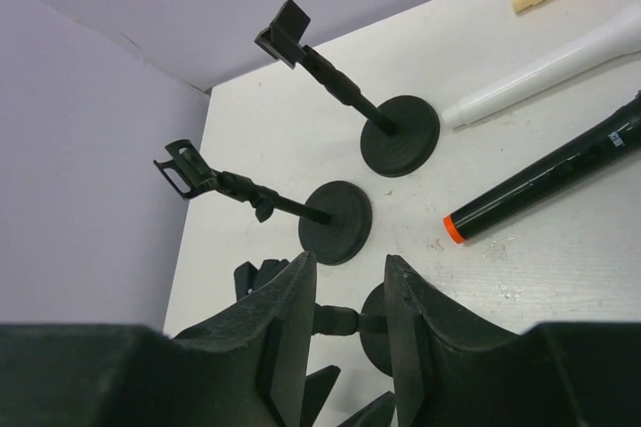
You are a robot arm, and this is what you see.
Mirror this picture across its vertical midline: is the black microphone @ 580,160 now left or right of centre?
Left

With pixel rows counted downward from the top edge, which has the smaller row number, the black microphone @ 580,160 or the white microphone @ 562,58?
The white microphone

